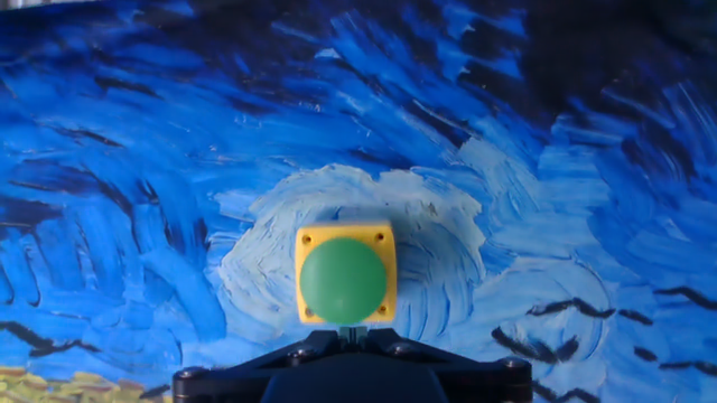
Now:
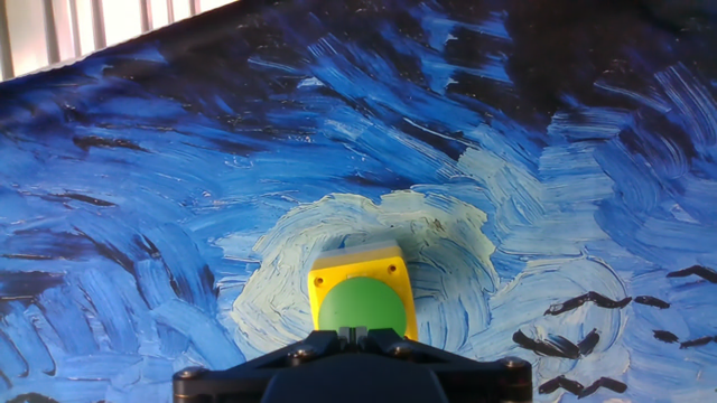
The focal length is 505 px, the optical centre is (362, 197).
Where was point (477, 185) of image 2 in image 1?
[476, 175]
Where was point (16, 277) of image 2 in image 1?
[17, 204]
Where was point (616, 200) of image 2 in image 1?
[611, 209]
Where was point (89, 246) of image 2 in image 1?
[92, 184]
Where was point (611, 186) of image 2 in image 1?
[607, 193]
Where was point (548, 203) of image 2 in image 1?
[543, 202]
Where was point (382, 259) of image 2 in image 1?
[372, 226]
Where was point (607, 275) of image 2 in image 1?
[594, 283]
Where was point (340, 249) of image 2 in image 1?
[333, 219]
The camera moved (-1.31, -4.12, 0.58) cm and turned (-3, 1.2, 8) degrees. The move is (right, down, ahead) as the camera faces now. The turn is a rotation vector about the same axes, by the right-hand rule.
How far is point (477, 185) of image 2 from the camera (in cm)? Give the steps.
Same point in image 1: (476, 175)
Lens distortion: small
Corrected for the turn = (476, 175) rotated by (3, -1.2, -8) degrees = (459, 134)
Parallax in y = 134 - 185 = -51 px
Pixels from centre = 134 - 197 = -63 px
Depth = (focal length * move down - pixels from centre * move ahead) / parallax = (505 * (-4.12) - (-63) * 0.58) / (-51) = (-2080.6 - (-36.54)) / (-51) = -2044.06 / (-51) = 40.1 cm
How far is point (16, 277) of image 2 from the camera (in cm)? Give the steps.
Same point in image 1: (17, 204)
Lens distortion: small
Corrected for the turn = (17, 204) rotated by (3, -1.2, -8) degrees = (5, 227)
Parallax in y = 227 - 277 = -50 px
Pixels from centre = 227 - 197 = 30 px
Depth = (focal length * move down - pixels from centre * move ahead) / parallax = (505 * (-4.12) - 30 * 0.58) / (-50) = (-2080.6 - 17.4) / (-50) = -2098 / (-50) = 42.0 cm
